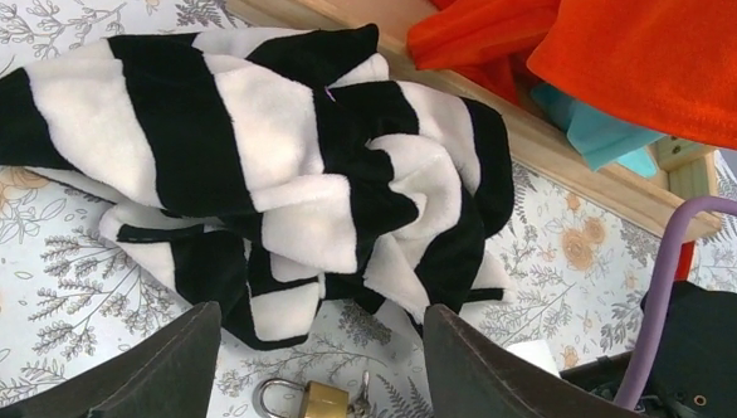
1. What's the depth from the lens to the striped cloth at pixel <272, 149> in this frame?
32.8 centimeters
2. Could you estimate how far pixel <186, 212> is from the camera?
31.9 centimeters
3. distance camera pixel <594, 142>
49.7 centimeters
